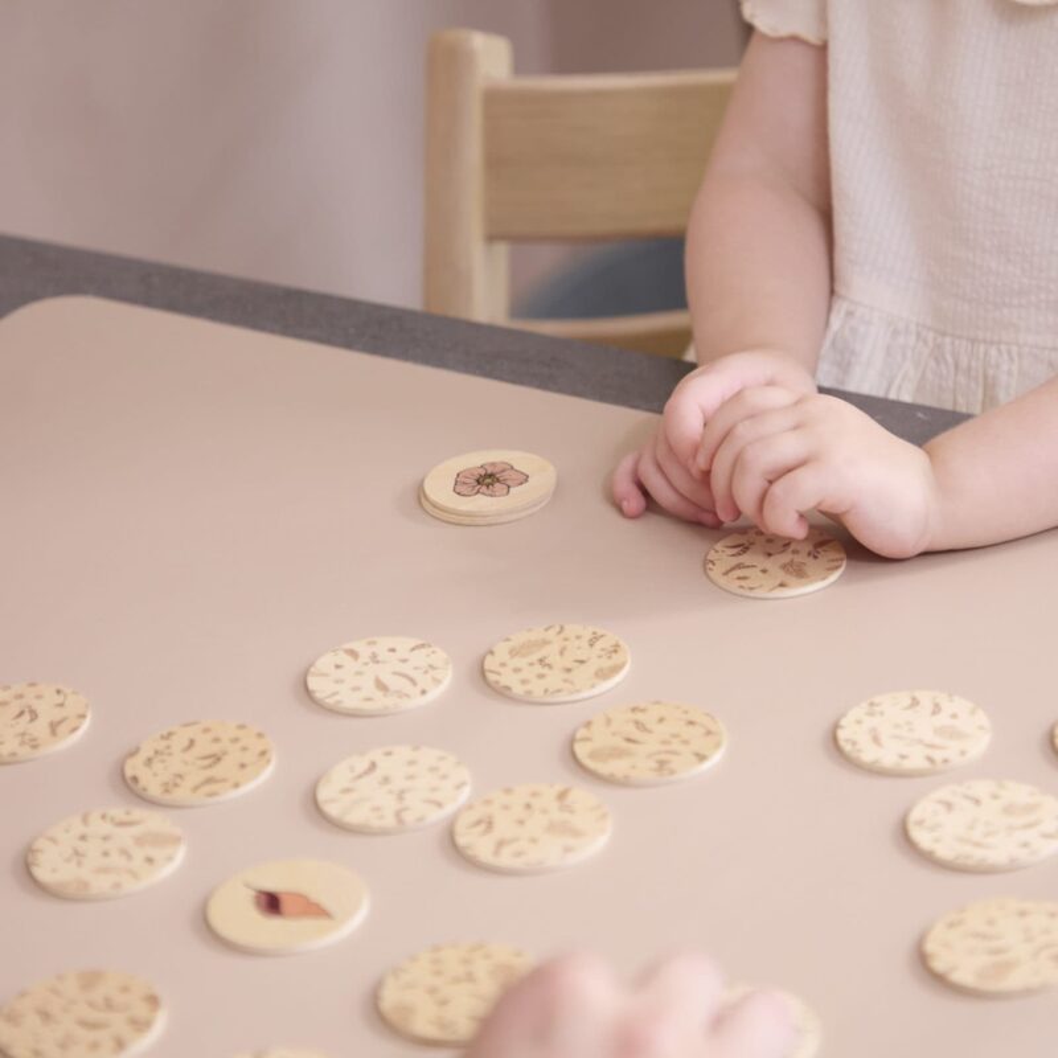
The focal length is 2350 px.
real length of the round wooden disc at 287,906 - 47 mm.
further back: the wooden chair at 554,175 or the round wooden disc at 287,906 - The wooden chair.
